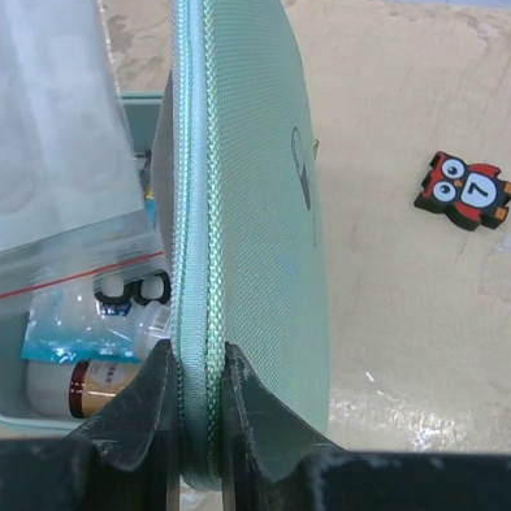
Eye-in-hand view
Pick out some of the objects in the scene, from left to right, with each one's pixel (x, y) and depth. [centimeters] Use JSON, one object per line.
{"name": "white bottle", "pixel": [63, 392], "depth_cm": 40.5}
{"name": "blue plastic packet", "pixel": [68, 323], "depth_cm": 40.5}
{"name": "white bottle", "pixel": [151, 321], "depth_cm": 40.1}

